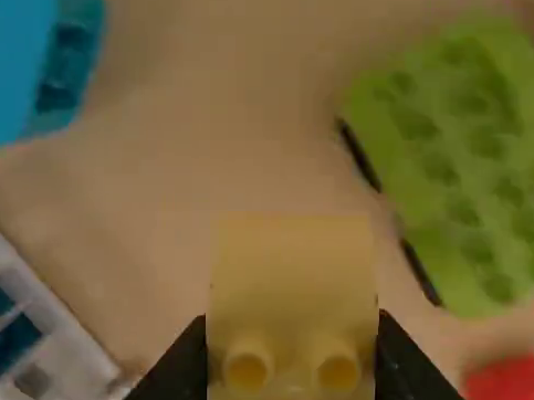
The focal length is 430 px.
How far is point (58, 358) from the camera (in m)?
0.165
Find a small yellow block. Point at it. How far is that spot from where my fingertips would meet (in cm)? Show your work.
Where the fingertips would meet: pixel (292, 336), depth: about 9.5 cm
Small yellow block: pixel (293, 287), depth: about 8.1 cm
Forward = object depth - fingertip depth = 8.1 - 9.5 = -1.4 cm
Right of the fingertips: about 0.0 cm
Down from the fingertips: about -1.4 cm
Distance = sqrt(forward^2 + right^2 + down^2) = sqrt((-1.4)^2 + 0.0^2 + (-1.4)^2) = 2.0 cm
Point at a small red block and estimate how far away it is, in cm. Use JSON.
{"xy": [523, 397], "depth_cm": 16.3}
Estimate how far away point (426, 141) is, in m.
0.132
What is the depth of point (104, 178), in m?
0.162
